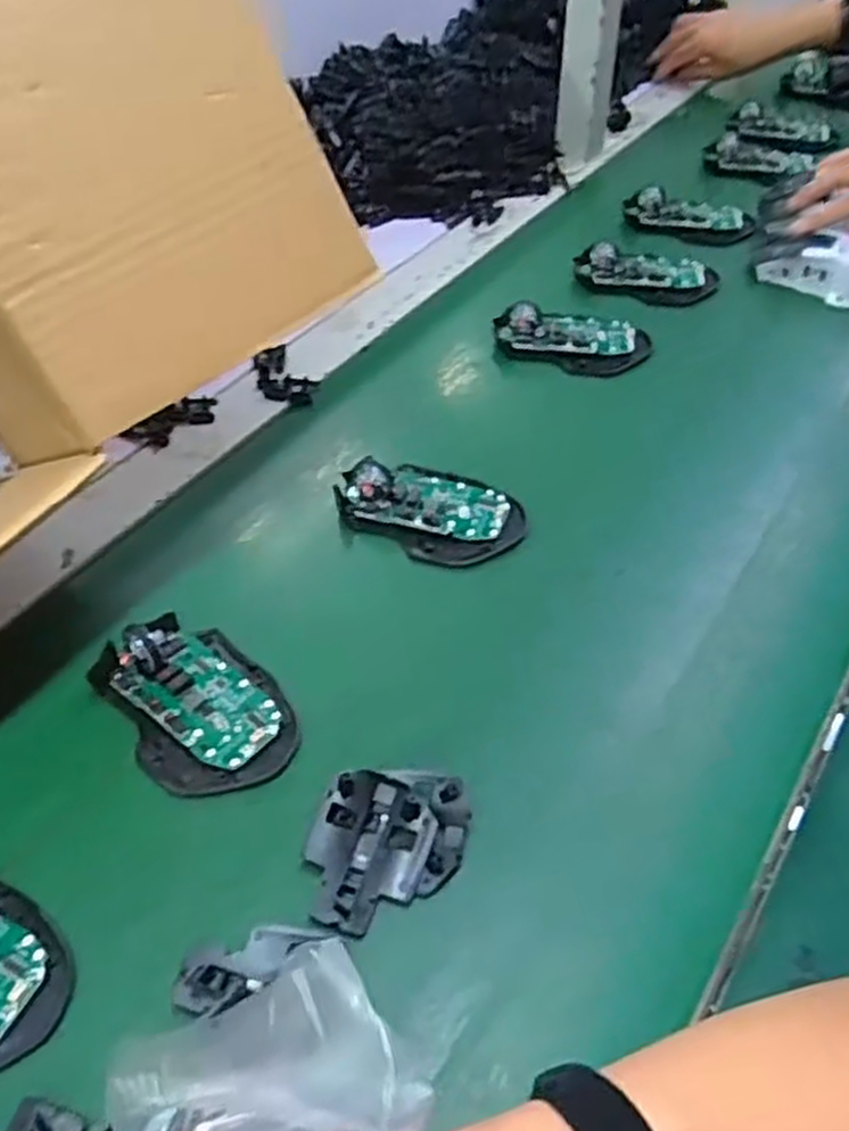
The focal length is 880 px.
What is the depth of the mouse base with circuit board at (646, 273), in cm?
71.2
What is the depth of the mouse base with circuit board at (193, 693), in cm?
43.2
